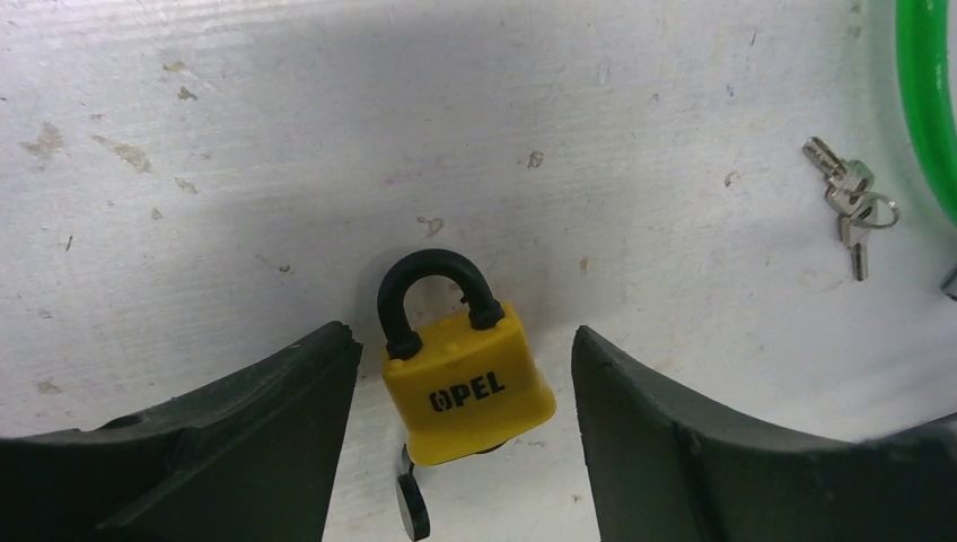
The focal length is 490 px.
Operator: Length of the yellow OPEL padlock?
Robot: 0.065 m
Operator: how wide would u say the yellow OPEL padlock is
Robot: 0.043 m
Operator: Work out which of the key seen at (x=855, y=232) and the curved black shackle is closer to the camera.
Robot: the curved black shackle
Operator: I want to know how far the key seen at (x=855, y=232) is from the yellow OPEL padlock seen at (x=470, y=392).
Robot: 0.177 m
